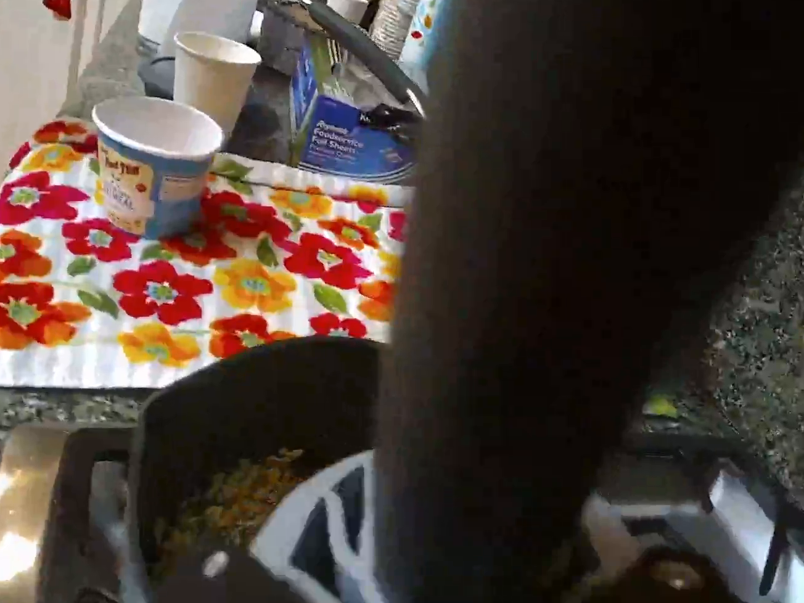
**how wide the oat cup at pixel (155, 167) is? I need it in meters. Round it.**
About 0.09 m.

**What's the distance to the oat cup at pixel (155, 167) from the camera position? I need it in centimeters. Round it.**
About 41 cm.

